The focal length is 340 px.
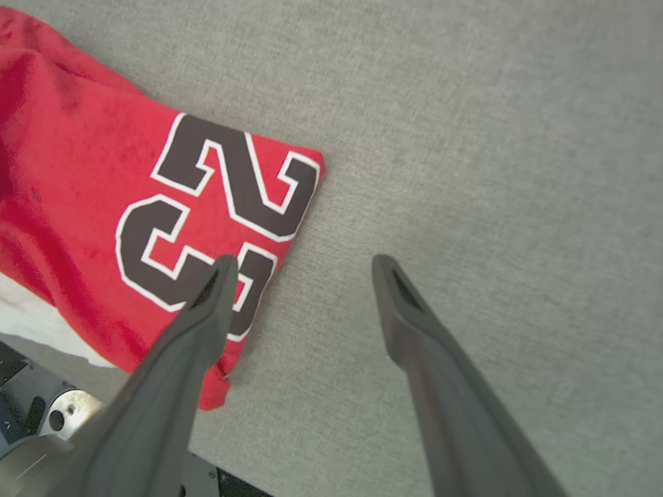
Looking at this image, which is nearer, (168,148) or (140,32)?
(168,148)

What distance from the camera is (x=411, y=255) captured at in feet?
0.575

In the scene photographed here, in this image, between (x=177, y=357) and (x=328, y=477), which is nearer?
(x=177, y=357)

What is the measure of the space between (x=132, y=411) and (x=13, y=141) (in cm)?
18.8

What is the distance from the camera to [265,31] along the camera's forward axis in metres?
0.181

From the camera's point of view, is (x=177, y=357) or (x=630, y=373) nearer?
(x=177, y=357)

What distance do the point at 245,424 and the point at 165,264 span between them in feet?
0.340

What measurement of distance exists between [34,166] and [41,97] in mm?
36

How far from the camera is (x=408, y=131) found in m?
0.175

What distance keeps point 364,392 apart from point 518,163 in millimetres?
138

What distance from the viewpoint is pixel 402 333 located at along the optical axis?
3.39 inches

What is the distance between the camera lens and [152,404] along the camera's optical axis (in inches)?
2.43

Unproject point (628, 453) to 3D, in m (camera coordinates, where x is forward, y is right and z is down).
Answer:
(0.174, 0.147, 0.101)

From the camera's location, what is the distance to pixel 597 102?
0.173 metres

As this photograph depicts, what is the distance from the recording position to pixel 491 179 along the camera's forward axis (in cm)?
17.3

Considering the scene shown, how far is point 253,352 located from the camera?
0.184 metres

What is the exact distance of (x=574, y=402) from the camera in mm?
174

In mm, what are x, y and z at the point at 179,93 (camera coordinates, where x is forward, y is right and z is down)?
(182, -85, -87)

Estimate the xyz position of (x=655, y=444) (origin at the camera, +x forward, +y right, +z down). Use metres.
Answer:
(0.173, 0.159, 0.096)

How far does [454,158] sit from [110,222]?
175 mm

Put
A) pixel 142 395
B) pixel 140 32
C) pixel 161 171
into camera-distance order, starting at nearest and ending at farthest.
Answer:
1. pixel 142 395
2. pixel 161 171
3. pixel 140 32

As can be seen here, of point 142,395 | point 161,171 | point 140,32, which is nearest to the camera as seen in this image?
point 142,395

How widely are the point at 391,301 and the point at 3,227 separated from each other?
0.203 metres
